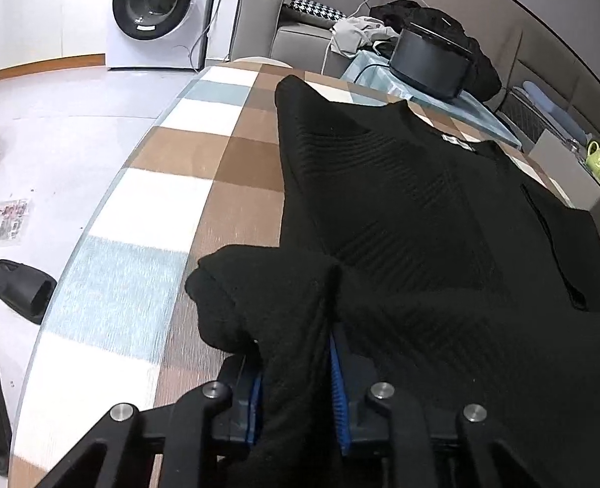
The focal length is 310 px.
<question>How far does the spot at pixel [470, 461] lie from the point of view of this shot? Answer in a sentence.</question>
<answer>The spot at pixel [470, 461] sits 50 millimetres from the camera.</answer>
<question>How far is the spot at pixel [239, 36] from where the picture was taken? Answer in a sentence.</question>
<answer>The spot at pixel [239, 36] has a depth from the camera of 1299 millimetres.</answer>
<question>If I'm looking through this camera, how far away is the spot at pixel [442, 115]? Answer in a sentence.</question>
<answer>In camera coordinates, the spot at pixel [442, 115] has a depth of 467 millimetres.</answer>
